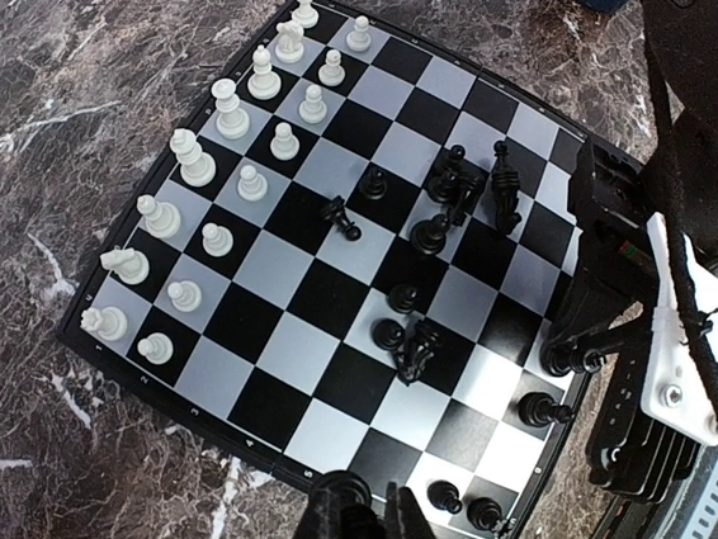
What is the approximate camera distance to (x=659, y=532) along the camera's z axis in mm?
221

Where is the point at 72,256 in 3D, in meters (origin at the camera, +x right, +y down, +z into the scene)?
(-0.174, -0.008, 0.226)

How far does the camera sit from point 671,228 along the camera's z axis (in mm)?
116

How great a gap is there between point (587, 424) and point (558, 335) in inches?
3.12

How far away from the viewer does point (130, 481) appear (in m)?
0.202

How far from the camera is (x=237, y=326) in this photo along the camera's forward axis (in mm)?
212

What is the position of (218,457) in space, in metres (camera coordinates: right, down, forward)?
(-0.075, 0.101, 0.212)

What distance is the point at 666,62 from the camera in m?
0.071

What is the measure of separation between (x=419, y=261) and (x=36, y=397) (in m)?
0.242

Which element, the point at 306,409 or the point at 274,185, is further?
the point at 274,185

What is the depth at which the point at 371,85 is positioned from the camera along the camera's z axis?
9.88 inches

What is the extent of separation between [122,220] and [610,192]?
0.782 feet

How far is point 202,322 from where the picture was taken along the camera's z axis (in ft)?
0.690

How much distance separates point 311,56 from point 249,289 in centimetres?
15.1

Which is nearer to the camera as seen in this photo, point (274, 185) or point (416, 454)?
point (416, 454)

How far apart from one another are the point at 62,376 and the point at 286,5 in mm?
279

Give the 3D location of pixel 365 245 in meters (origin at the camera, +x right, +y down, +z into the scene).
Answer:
(0.004, -0.013, 0.228)

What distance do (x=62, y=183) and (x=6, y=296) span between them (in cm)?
8.2

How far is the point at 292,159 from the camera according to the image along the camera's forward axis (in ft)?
0.769

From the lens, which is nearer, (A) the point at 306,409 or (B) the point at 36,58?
(A) the point at 306,409

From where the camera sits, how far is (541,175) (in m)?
0.251
